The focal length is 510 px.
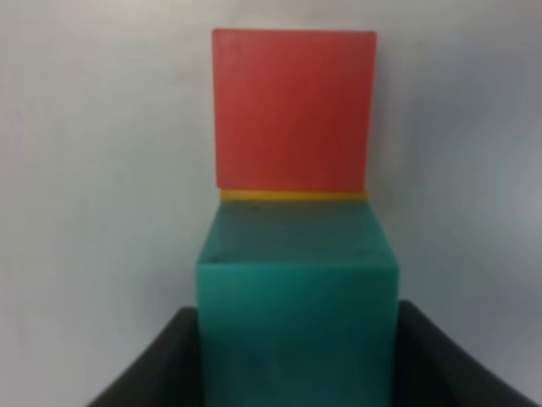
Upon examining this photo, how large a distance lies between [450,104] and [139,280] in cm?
12.1

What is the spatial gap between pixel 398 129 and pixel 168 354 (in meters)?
0.110

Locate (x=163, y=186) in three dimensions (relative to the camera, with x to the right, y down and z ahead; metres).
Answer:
(-0.037, -0.006, 0.175)

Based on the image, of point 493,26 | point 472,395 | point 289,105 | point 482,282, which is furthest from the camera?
point 482,282

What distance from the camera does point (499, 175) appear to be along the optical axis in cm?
17.6

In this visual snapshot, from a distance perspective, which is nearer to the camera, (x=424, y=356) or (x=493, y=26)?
(x=424, y=356)

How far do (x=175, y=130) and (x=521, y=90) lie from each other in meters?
0.112

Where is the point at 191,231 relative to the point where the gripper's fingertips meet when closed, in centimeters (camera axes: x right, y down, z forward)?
(-3.1, -2.1, 5.9)

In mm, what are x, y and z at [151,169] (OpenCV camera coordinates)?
(-41, -12, 173)

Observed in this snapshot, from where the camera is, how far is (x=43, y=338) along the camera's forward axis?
187 mm

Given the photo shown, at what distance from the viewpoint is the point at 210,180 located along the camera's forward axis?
174 mm

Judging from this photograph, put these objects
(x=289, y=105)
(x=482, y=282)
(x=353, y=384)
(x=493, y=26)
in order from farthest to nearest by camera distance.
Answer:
1. (x=482, y=282)
2. (x=493, y=26)
3. (x=289, y=105)
4. (x=353, y=384)

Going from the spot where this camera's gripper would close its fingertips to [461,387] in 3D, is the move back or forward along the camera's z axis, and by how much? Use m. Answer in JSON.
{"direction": "back", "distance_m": 0.034}

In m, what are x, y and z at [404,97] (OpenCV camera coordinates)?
(0.042, -0.034, 0.166)

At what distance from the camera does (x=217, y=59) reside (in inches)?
5.10

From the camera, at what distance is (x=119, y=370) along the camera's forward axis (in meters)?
0.193

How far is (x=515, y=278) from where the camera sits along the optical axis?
19.1 cm

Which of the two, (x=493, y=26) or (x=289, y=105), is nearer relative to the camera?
(x=289, y=105)

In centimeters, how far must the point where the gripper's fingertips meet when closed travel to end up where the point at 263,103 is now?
5.7

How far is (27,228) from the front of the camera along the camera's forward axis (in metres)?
0.176

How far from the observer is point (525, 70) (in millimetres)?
165

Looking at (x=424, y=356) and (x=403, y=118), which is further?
(x=403, y=118)

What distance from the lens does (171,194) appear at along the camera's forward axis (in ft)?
0.576

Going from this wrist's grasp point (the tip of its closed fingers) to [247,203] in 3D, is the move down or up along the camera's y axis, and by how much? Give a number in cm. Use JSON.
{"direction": "up", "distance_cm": 3.0}

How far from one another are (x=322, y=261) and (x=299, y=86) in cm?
4.9

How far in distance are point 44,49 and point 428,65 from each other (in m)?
0.118

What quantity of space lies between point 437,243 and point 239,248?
0.321 feet
